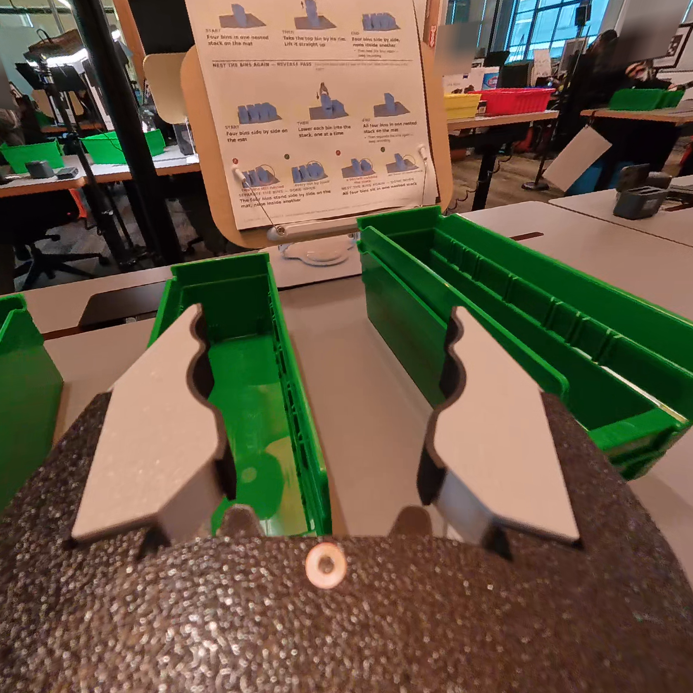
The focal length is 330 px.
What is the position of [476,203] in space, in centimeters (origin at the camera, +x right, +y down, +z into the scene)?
(94.1, -105.7, 247.1)

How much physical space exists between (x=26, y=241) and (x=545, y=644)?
256.7 cm

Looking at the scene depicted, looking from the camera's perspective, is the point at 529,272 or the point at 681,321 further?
the point at 529,272

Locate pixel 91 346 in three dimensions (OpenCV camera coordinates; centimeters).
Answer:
(-32.2, -0.2, 40.1)

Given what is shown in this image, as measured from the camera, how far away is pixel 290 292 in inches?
19.60

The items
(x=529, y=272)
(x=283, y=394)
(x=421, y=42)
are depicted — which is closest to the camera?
(x=529, y=272)

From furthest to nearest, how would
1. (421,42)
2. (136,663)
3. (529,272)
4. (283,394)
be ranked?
1. (421,42)
2. (283,394)
3. (529,272)
4. (136,663)

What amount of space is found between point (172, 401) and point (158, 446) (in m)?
0.014

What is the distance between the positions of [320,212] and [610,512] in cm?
42.2

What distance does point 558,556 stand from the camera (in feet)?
0.191

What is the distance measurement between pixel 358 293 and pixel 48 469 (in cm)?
44.5

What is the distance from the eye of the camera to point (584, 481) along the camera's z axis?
70mm

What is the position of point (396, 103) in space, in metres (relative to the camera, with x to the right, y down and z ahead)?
(0.064, -0.327, 0.441)

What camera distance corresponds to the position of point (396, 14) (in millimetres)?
424

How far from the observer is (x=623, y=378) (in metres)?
0.233

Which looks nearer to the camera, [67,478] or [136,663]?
[136,663]

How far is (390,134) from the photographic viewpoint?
1.462 feet

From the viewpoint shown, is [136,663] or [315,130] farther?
[315,130]

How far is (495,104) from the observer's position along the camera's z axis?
1.907 metres

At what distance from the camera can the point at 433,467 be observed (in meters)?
0.073

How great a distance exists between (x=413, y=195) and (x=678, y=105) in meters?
3.713

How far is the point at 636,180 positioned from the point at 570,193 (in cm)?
303.9

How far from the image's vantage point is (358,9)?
40.9cm
